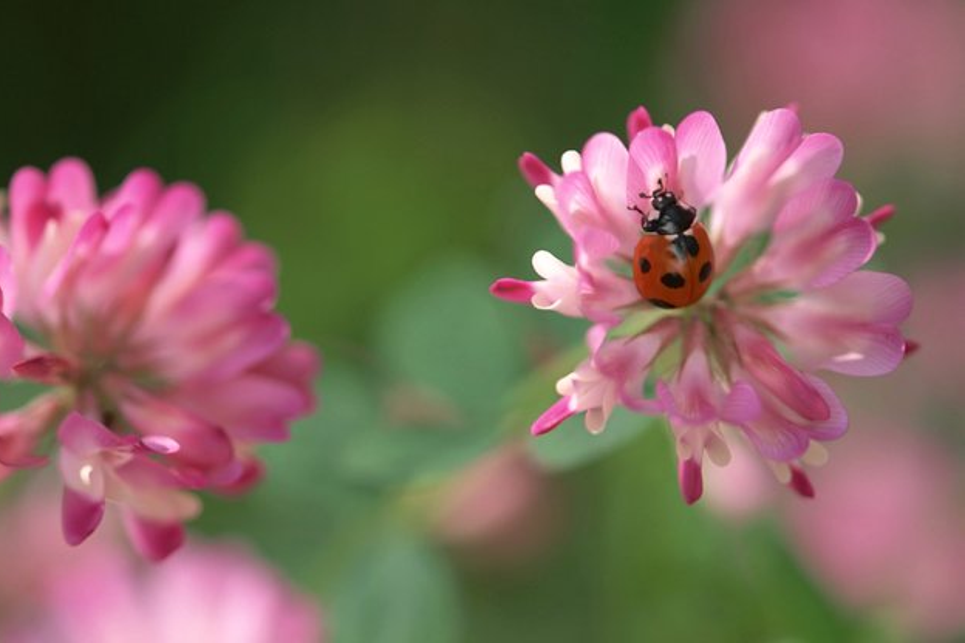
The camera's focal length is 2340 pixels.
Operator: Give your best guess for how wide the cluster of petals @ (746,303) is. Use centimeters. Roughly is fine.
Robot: Best guess: 2 centimeters.
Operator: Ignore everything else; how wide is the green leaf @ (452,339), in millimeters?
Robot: Around 10 millimeters across.
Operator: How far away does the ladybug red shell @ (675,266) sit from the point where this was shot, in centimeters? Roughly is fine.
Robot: The depth is 12 centimeters.
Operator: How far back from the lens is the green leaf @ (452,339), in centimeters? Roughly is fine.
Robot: 17 centimeters or so.
